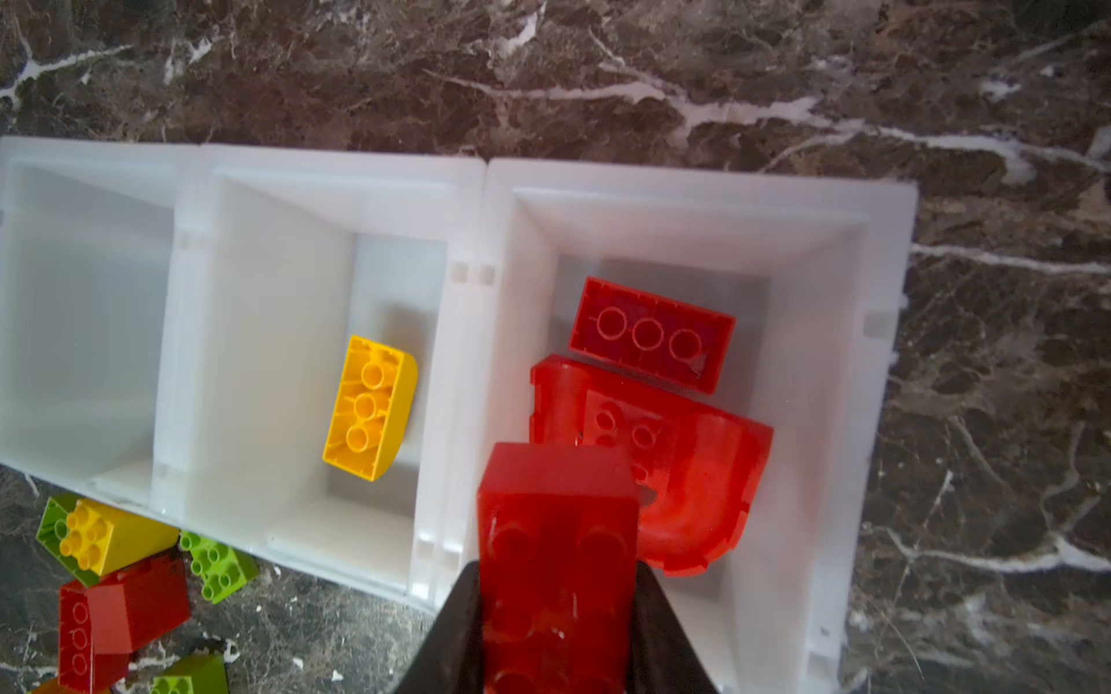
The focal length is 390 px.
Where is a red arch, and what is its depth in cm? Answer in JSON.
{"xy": [703, 480], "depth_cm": 14.4}
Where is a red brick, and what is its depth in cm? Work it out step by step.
Position in the image: (559, 528)
Edges: (480, 568), (636, 568)
Apparent size = 636 − 480 = 156 px
Actual size ≈ 3.0 cm
Depth = focal length × actual size / apparent size = 390 × 3.0 / 156 = 7.5 cm
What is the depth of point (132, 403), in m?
0.230
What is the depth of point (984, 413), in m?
0.161
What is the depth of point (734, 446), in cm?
13.9
